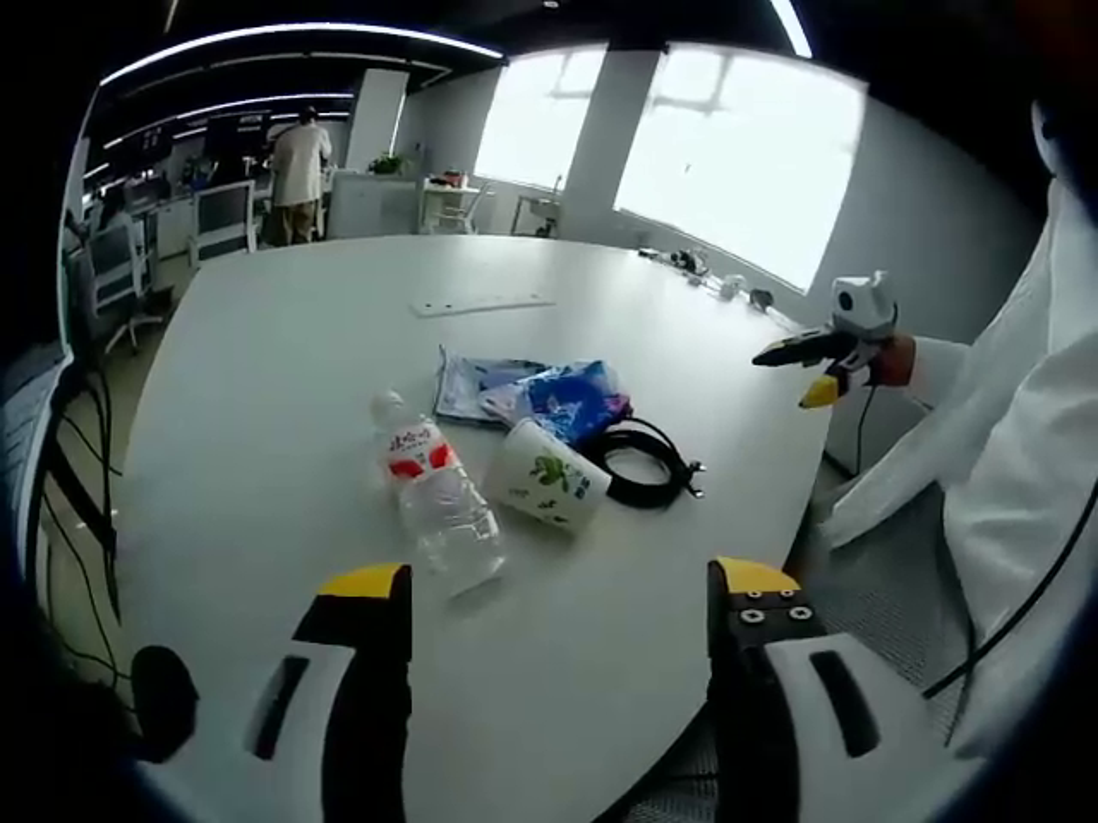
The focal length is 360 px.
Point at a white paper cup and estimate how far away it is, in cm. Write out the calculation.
Position in the image: (546, 480)
Endpoints: (499, 452), (594, 511)
Size in pixels = sqrt((594 - 499)**2 + (511 - 452)**2) = 112 px
Actual size ~ 8.0 cm
Distance from the camera = focal length * actual size / size in pixels = 360 * 8.0 / 112 = 25.7 cm
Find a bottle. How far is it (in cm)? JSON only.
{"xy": [448, 518], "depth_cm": 21.9}
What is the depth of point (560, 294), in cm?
76.8
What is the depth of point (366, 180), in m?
1.191
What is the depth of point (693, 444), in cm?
42.3
